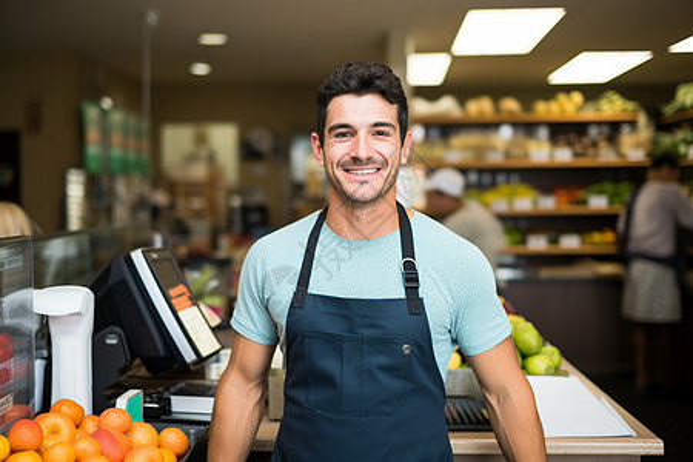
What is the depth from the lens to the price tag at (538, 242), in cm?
629.3
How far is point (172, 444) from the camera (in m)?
1.700
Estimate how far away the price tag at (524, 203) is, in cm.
627.0
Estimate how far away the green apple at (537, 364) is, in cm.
223.4
